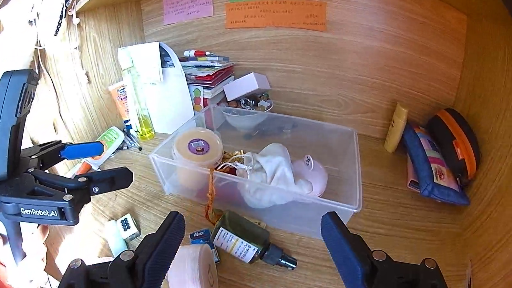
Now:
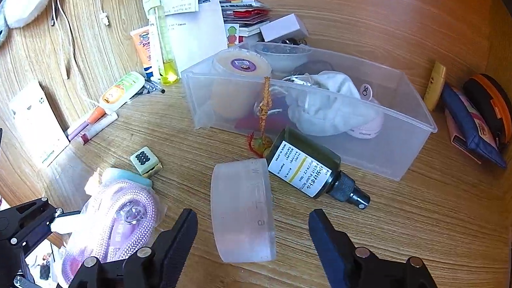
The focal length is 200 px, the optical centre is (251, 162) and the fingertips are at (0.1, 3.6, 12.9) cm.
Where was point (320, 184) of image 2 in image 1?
[250, 256]
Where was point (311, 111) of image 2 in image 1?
[251, 191]
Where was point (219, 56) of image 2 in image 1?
[178, 138]
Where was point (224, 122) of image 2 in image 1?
[187, 191]
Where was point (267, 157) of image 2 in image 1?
[212, 236]
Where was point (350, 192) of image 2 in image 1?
[279, 258]
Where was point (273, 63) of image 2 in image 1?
[235, 124]
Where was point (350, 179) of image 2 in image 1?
[278, 248]
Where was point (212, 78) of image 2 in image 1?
[172, 163]
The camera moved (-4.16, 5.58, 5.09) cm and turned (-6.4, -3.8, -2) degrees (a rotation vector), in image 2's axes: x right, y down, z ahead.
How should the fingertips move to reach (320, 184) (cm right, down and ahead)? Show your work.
Same point in image 1: (250, 256)
Lens distortion: small
With the camera's turn undone = (250, 256) rotated by (6.4, 3.8, 2) degrees = (260, 230)
Parallax in x = 260 - 320 = -60 px
Pixels from centre = 260 - 251 = 9 px
Depth = (focal length · move right - pixels from centre · move ahead) / parallax = (200 · (-4.16) - 9 · 5.09) / (-60) = (-832 - 45.81) / (-60) = -877.81 / (-60) = 14.6 cm
Right of the camera ≈ 5.2 cm
Down from the camera ≈ 1.7 cm
From the fingertips = (right, down, depth) - fingertips = (5.2, 1.7, 14.6) - (0.1, 3.6, 12.9) = (5.1, -1.9, 1.7) cm
Between the fingers? no
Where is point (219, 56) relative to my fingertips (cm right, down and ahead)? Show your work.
Same point in image 1: (178, 138)
Lens distortion: too large to triangulate
Depth ≈ 19.6 cm
Right of the camera ≈ -3.6 cm
Down from the camera ≈ -11.7 cm
From the fingertips = (right, down, depth) - fingertips = (-3.6, -11.7, 19.6) - (0.1, 3.6, 12.9) = (-3.7, -15.3, 6.7) cm
Between the fingers? no
